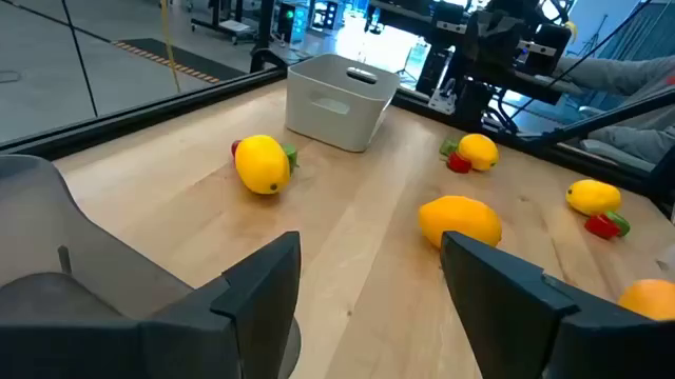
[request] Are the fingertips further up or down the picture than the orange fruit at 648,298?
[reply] up
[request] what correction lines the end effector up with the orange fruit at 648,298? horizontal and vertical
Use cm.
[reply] 25.0 cm right / 12.7 cm down
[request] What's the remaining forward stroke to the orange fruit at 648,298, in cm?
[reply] approx. 14.4 cm
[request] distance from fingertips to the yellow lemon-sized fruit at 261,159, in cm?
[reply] approx. 23.3 cm
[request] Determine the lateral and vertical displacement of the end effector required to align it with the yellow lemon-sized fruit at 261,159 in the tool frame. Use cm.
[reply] 8.5 cm left / 2.4 cm down
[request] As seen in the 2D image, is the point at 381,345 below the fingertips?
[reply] yes
